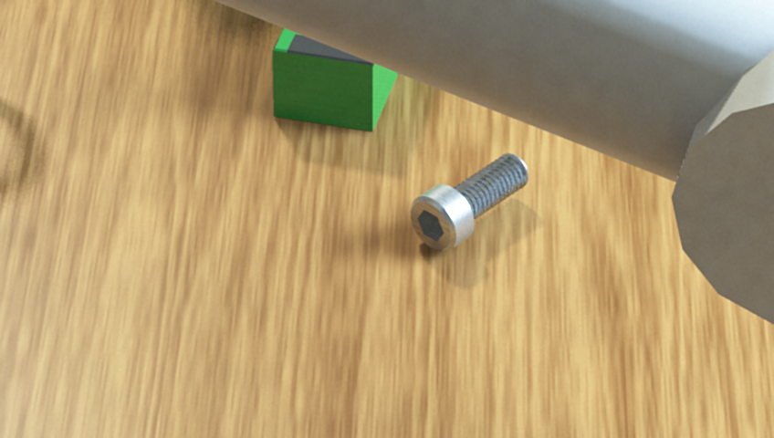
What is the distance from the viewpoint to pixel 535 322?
1306 millimetres

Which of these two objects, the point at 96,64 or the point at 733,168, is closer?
the point at 733,168

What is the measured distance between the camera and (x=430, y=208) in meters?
1.330

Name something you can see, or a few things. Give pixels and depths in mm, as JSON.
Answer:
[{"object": "bolt", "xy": [465, 202], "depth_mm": 1332}]

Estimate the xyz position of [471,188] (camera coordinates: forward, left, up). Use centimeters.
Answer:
(134.3, -3.4, 1.2)

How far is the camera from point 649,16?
0.980 metres

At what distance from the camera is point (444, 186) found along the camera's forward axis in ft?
4.380

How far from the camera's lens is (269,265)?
133.3cm

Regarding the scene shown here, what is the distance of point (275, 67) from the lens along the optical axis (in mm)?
1397

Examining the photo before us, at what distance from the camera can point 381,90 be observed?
4.627ft

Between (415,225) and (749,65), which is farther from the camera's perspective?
(415,225)

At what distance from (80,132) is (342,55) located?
116 millimetres

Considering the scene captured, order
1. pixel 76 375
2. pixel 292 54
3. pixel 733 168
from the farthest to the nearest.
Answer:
pixel 292 54 > pixel 76 375 > pixel 733 168

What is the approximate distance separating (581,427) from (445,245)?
11.4 centimetres

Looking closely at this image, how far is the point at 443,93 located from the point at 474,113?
0.020 metres

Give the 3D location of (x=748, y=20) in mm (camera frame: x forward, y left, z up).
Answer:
(986, -107, 59)

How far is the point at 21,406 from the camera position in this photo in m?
1.264

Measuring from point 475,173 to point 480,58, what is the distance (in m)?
0.369
